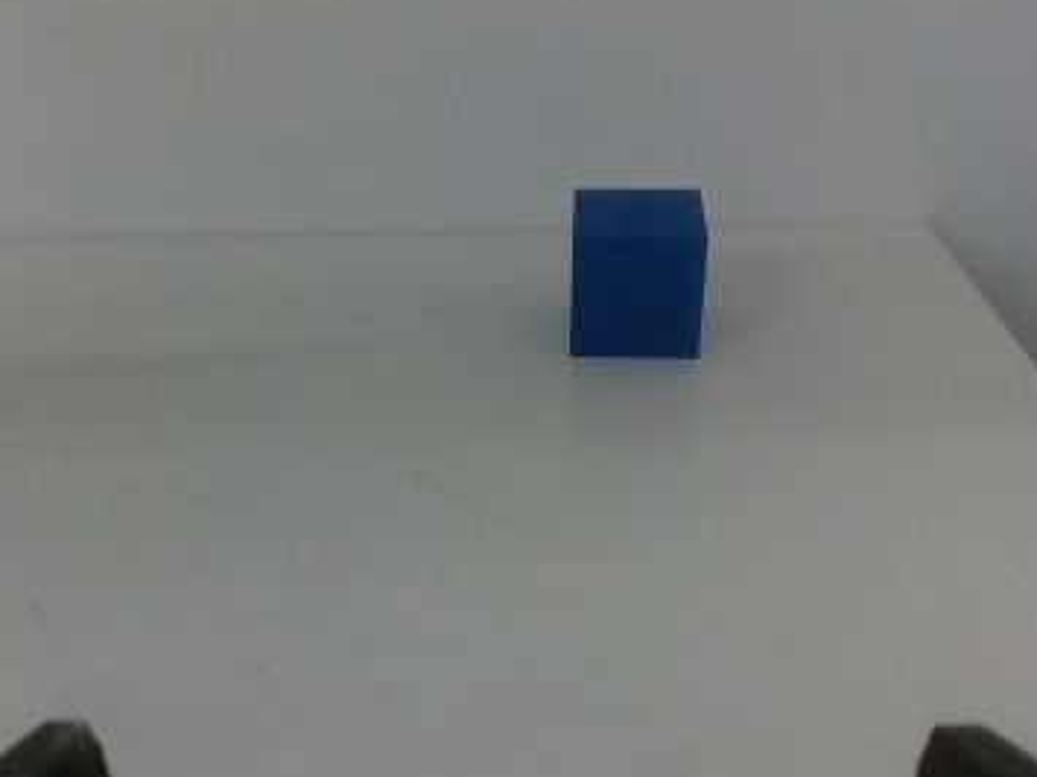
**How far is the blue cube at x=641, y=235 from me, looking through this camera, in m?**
about 0.488 metres

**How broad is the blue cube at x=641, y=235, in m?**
about 0.049 metres

